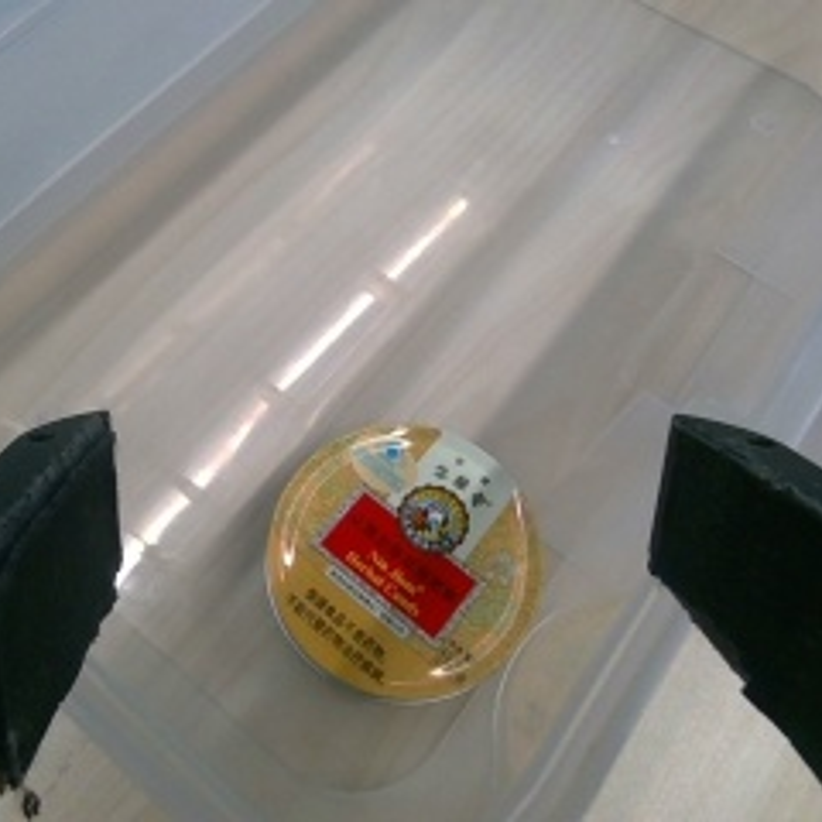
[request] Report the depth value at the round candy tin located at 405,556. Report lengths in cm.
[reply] 18.8 centimetres.
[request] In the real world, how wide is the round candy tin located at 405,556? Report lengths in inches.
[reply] 2.7 inches.
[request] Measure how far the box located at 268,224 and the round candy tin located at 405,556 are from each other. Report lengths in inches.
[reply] 5.1 inches.
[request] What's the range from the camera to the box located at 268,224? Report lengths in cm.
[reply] 25.9 centimetres.
